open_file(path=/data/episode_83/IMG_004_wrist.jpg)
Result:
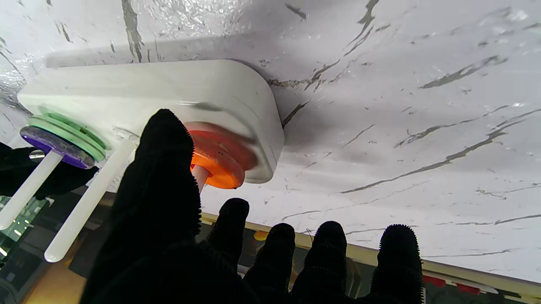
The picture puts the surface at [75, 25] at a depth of 14 centimetres.
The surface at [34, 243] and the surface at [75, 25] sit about 137 centimetres from each other.
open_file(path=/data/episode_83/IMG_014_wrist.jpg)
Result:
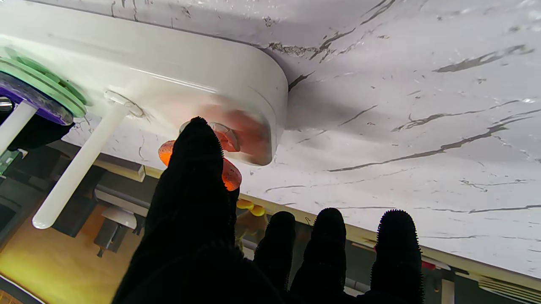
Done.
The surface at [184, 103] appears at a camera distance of 13 centimetres.
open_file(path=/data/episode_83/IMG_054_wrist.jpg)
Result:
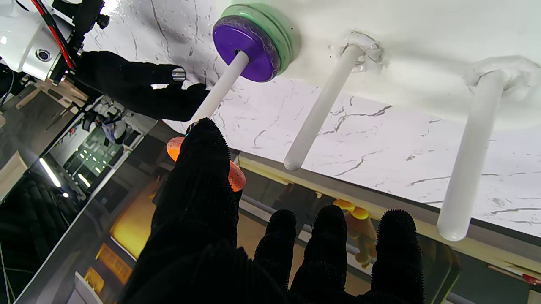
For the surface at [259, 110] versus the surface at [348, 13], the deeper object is the surface at [259, 110].
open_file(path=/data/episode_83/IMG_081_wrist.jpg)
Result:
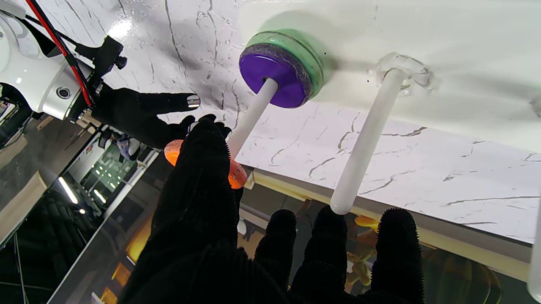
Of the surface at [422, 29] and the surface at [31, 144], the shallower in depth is the surface at [422, 29].
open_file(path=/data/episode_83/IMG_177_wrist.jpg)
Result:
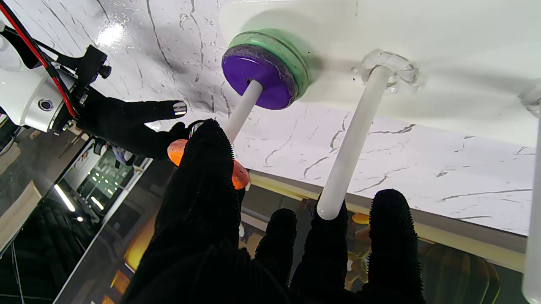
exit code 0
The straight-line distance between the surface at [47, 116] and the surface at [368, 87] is 31 centimetres.
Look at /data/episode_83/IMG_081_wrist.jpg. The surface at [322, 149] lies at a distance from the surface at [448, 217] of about 19 centimetres.
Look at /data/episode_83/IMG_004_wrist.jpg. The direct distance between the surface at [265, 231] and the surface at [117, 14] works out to 62 centimetres.
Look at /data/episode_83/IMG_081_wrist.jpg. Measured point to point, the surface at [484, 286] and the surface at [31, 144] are 282 centimetres apart.
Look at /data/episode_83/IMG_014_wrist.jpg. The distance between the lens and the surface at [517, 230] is 18 centimetres.
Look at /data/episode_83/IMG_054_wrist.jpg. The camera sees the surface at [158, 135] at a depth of 126 centimetres.
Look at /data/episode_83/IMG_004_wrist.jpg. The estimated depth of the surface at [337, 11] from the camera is 9 centimetres.
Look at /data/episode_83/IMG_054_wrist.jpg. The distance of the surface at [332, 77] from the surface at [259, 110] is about 23 centimetres.
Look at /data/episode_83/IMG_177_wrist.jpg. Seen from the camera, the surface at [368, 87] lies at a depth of 12 centimetres.
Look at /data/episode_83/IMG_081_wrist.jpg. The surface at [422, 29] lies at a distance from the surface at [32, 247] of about 538 centimetres.
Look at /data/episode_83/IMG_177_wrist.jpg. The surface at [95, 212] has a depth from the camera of 436 centimetres.
